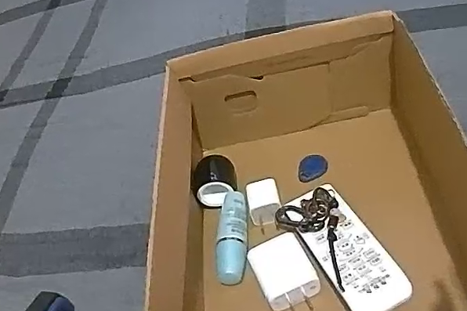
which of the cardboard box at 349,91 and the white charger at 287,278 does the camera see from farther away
The cardboard box is further.
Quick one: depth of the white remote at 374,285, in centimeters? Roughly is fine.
About 34 cm.
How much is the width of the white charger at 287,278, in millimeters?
The white charger at 287,278: about 43 mm.
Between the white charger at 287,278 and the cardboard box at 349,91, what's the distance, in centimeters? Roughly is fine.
I get 21 cm.
